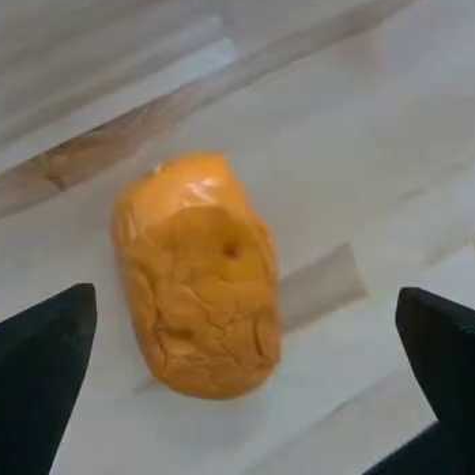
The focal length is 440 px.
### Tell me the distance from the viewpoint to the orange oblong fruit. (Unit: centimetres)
approximately 13.4 centimeters

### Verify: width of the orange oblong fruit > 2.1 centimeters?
yes

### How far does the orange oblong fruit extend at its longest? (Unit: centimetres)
approximately 8.7 centimeters

